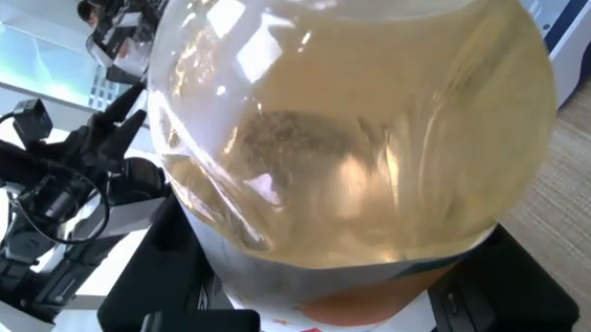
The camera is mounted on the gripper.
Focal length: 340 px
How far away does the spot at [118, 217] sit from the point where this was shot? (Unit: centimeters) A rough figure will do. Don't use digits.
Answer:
forty-eight centimetres
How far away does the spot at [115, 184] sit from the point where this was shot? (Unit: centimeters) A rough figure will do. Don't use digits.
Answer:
forty-eight centimetres
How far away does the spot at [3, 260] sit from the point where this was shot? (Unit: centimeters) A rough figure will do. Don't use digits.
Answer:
forty-eight centimetres
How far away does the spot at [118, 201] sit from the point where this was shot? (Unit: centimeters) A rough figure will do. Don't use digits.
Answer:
forty-eight centimetres
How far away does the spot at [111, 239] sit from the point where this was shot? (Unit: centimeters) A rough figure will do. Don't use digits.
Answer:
fifty centimetres
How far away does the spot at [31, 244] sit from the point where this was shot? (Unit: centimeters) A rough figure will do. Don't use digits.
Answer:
forty-seven centimetres
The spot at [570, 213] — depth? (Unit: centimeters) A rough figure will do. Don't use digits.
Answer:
twenty-seven centimetres
